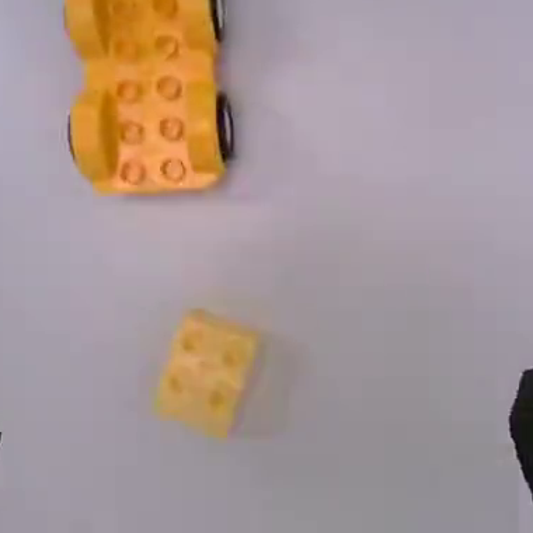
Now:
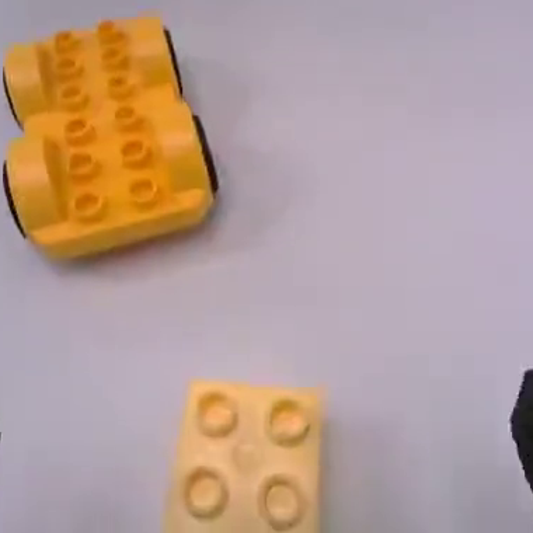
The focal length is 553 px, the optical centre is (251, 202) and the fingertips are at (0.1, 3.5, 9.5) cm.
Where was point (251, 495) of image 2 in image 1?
[204, 387]
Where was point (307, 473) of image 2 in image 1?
[236, 382]
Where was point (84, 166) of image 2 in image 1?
[130, 131]
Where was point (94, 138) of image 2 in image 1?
[140, 100]
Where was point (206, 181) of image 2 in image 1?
[219, 163]
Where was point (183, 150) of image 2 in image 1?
[203, 138]
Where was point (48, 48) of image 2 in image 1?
out of view
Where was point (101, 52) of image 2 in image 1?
out of view
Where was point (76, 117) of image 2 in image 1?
[126, 75]
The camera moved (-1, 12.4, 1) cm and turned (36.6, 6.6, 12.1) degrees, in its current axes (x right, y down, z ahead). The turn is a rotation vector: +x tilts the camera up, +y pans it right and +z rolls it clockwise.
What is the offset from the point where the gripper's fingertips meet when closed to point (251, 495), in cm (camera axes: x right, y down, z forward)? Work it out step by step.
Same point in image 1: (204, 387)
Lens distortion: small
With the camera's turn undone = (204, 387) rotated by (-36.6, -6.6, -12.1) degrees = (207, 1025)
Shift in y = 1025 - 495 = 530 px
Pixels from centre = 1025 - 202 = 823 px
Depth = (focal length * move down - pixels from centre * move ahead) / shift = (553 * 12.4 - 823 * 1) / 530 = (6857.2 - 823) / 530 = 6034.2 / 530 = 11.4 cm
Right of the camera = (x - centre x) * depth / focal length = (251 - 251) * 11.4 / 553 = 0.0 cm
Down from the camera = (y - centre y) * depth / focal length = (495 - 202) * 11.4 / 553 = 6.0 cm
Offset = (right, down, depth) - fingertips = (0.0, 6.0, 11.4) - (0.1, 3.5, 9.5) = (-0.1, 2.5, 1.9) cm
Between the fingers? no
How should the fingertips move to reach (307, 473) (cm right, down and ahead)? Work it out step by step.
Same point in image 1: (236, 382)
Lens distortion: small
With the camera's turn undone = (236, 382) rotated by (-36.6, -6.6, -12.1) degrees = (257, 990)
Shift in y = 990 - 473 = 517 px
Pixels from centre = 990 - 202 = 788 px
Depth = (focal length * move down - pixels from centre * move ahead) / shift = (553 * 12.4 - 788 * 1) / 517 = (6857.2 - 788) / 517 = 6069.2 / 517 = 11.7 cm
Right of the camera = (x - centre x) * depth / focal length = (307 - 251) * 11.7 / 553 = 1.2 cm
Down from the camera = (y - centre y) * depth / focal length = (473 - 202) * 11.7 / 553 = 5.7 cm
Offset = (right, down, depth) - fingertips = (1.2, 5.7, 11.7) - (0.1, 3.5, 9.5) = (1.1, 2.2, 2.2) cm
Between the fingers? no
